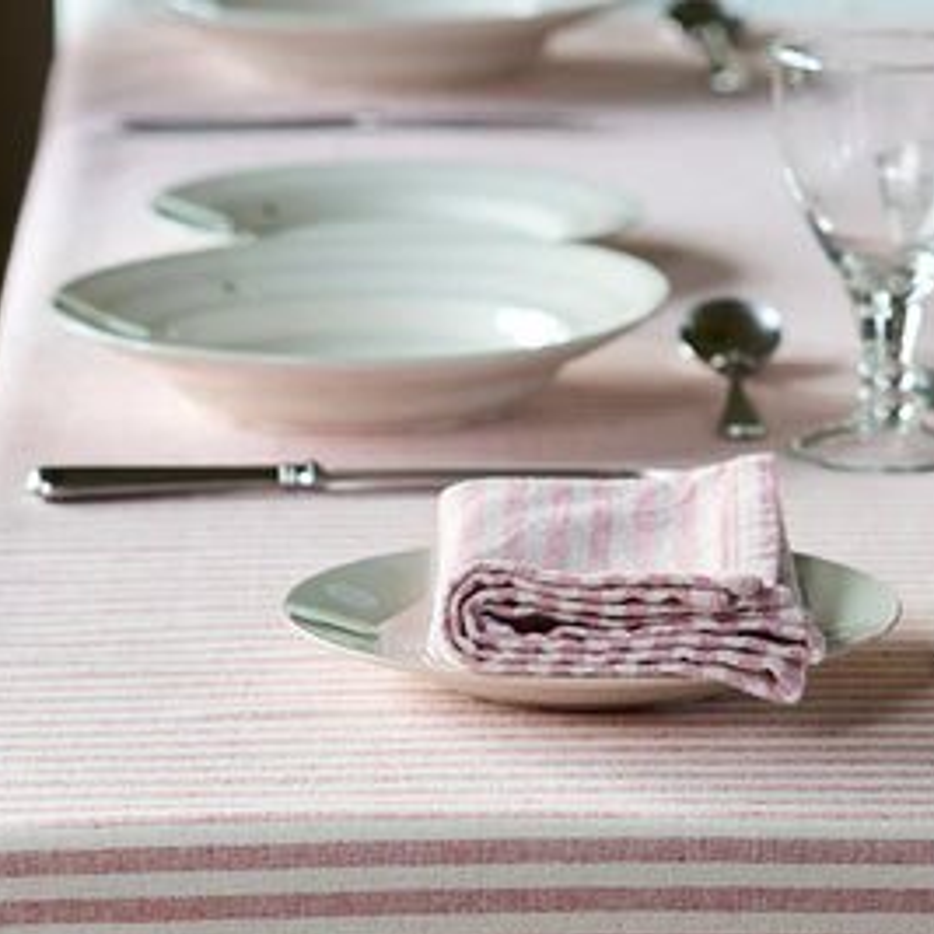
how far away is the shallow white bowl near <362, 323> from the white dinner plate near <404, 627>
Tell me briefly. My estimate is 41 cm.
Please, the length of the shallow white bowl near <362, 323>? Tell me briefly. Roughly 24 cm at its longest.
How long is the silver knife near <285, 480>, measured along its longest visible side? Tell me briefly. I'd say 22 cm.
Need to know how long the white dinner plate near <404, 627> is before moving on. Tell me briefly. 19 cm end to end.
